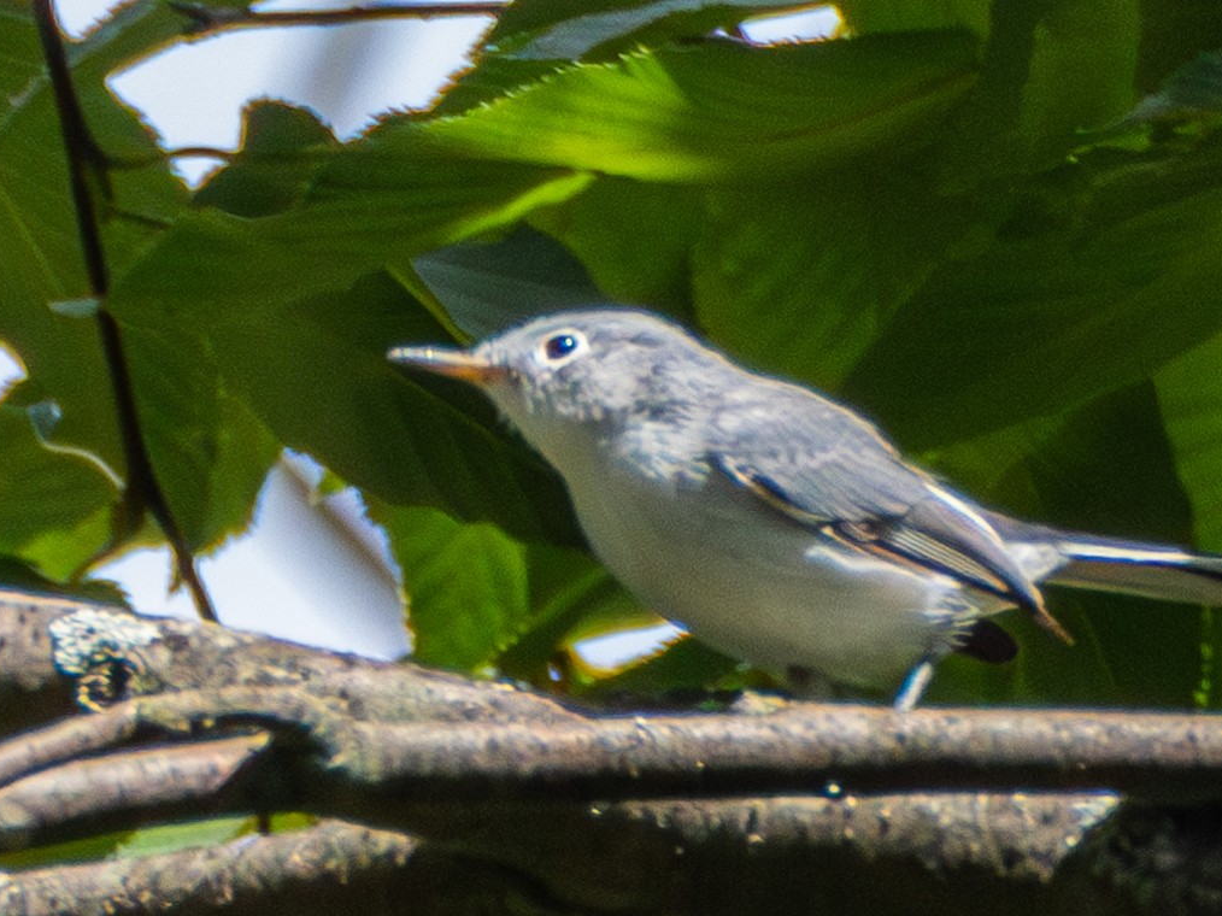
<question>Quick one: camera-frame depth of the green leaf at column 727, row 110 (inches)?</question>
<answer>roughly 10.2 in</answer>
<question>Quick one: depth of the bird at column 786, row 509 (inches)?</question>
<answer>roughly 11.5 in</answer>
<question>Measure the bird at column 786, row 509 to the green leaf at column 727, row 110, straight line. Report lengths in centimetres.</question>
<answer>roughly 5.5 cm</answer>
